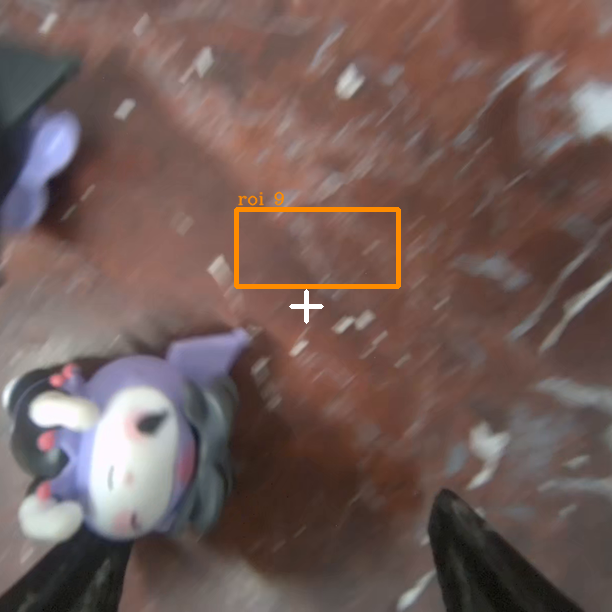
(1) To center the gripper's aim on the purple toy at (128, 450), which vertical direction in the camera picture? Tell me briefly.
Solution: Looks like up.
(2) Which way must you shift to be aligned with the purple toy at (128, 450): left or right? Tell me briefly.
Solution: Hmm, left.
